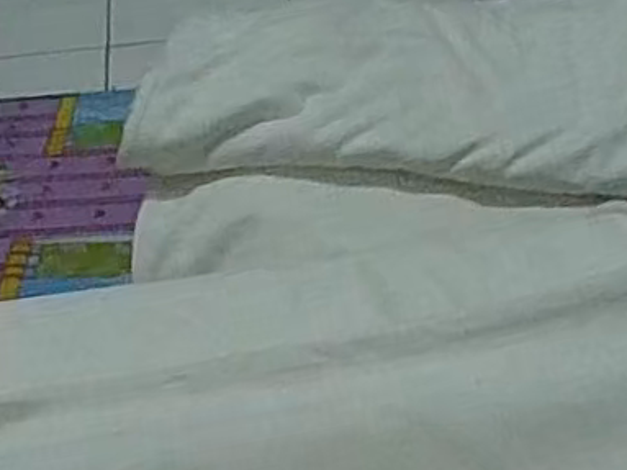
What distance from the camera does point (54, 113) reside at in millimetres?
1337

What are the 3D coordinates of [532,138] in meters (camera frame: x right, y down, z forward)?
(0.164, -0.074, 0.740)

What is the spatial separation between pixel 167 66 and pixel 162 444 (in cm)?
48.6

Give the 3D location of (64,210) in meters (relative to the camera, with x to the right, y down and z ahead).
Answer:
(-0.301, -0.031, 1.162)

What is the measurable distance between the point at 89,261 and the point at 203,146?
358 mm

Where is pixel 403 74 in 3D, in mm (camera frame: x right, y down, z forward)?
(71, -129, 774)

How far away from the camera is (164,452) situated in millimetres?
317

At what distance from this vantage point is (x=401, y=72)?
0.776 m

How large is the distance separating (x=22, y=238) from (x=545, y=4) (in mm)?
618

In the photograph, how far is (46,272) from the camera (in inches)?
39.94

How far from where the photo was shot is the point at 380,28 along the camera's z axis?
83.1 cm

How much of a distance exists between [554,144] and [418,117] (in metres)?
0.103

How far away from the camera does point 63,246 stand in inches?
41.00

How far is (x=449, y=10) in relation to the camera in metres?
0.898

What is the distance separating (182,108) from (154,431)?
43.1 centimetres

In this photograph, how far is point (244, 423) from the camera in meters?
0.322

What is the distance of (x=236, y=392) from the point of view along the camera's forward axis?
1.081 ft
